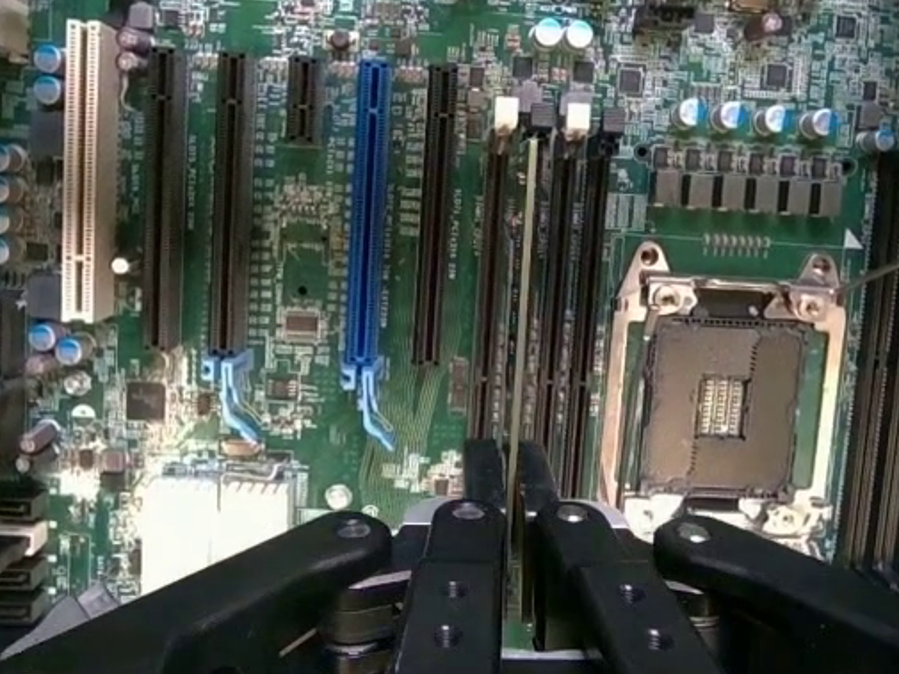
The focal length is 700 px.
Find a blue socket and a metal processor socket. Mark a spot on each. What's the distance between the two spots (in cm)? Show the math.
Blue socket: at (369, 221), depth ≈ 20.7 cm
Metal processor socket: at (727, 399), depth ≈ 22.3 cm
Difference in the image plane ≈ 12.5 cm
Depth difference = 22.3 - 20.7 = 1.6 cm
Total distance = √(difference in the image plane² + depth difference²) = √(12.5² + 1.6²) = 12.6 cm
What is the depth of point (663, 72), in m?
0.214
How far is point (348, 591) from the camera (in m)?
0.095
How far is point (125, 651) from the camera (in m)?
0.073
